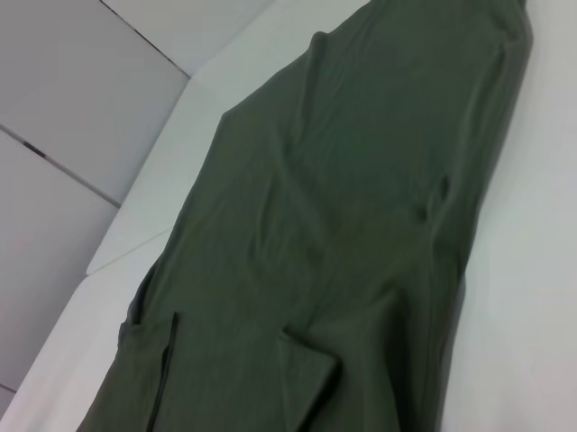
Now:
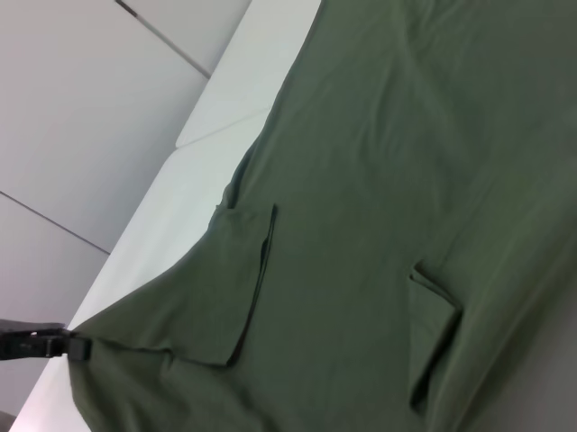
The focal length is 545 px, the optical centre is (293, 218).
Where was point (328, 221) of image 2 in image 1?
[223, 320]
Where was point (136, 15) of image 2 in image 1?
[44, 156]
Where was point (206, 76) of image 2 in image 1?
[117, 206]
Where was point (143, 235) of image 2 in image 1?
[50, 367]
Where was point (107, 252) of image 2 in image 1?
[13, 390]
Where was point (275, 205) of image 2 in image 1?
[176, 313]
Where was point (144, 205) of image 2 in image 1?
[52, 337]
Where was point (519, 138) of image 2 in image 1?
[368, 225]
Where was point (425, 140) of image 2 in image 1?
[300, 237]
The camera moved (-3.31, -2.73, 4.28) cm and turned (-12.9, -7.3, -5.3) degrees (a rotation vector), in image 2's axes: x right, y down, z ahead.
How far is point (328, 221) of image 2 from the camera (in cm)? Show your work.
Same point in image 1: (223, 320)
Lens distortion: small
Corrected for the turn = (223, 320) rotated by (12.9, 7.3, 5.3) degrees = (290, 192)
Disparity in x = 290 - 328 = -38 px
Pixels from centre = 290 - 293 = -3 px
Depth = (focal length * move right - pixels from centre * move ahead) / disparity = (545 * (-3.31) - (-3) * 4.28) / (-38) = (-1803.95 - (-12.84)) / (-38) = -1791.11 / (-38) = 47.1 cm
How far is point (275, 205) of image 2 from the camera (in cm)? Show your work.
Same point in image 1: (176, 313)
Lens distortion: small
Corrected for the turn = (176, 313) rotated by (12.9, 7.3, 5.3) degrees = (246, 181)
Disparity in x = 246 - 275 = -29 px
Pixels from centre = 246 - 293 = -47 px
Depth = (focal length * move right - pixels from centre * move ahead) / disparity = (545 * (-3.31) - (-47) * 4.28) / (-29) = (-1803.95 - (-201.16)) / (-29) = -1602.79 / (-29) = 55.3 cm
